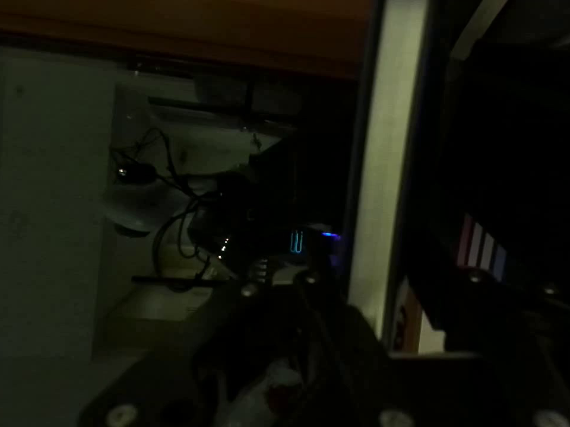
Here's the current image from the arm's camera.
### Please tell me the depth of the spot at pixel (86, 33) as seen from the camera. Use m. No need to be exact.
0.38 metres

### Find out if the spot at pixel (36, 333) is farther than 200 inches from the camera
no

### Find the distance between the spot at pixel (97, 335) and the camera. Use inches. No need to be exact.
158 inches

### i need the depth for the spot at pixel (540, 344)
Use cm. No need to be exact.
9 centimetres

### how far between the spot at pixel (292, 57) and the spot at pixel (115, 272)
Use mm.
4280 millimetres

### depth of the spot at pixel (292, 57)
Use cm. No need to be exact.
39 centimetres

